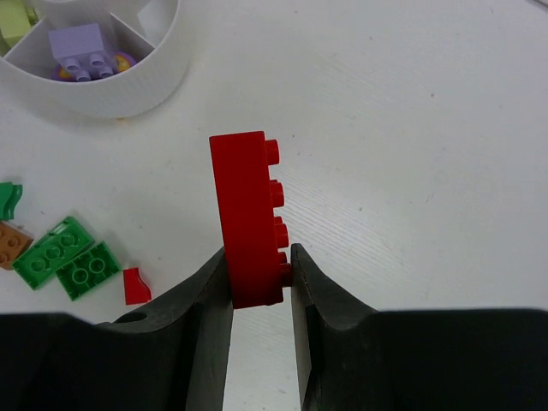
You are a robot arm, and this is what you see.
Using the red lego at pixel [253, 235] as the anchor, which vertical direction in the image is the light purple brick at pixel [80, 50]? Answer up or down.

up

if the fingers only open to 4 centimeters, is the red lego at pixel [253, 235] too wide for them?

No

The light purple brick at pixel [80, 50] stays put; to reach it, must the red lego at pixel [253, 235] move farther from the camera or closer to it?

farther

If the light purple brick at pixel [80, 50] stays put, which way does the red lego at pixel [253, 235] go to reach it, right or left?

left

